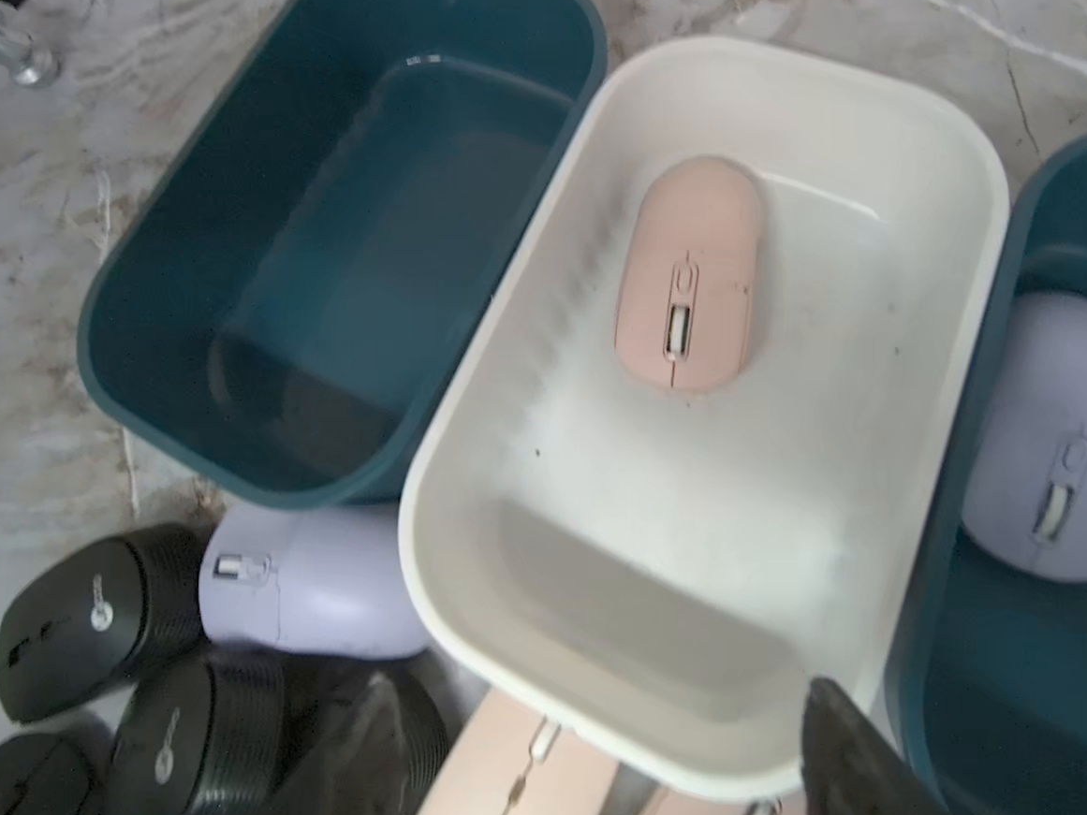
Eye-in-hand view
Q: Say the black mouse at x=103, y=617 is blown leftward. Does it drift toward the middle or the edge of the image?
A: the edge
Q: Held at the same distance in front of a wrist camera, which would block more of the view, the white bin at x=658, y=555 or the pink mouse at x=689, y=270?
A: the white bin
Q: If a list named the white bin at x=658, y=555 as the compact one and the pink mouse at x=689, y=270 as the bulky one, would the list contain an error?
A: yes
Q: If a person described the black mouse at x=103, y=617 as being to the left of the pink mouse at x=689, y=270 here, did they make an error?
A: no
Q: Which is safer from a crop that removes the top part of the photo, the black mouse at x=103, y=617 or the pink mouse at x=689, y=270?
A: the black mouse
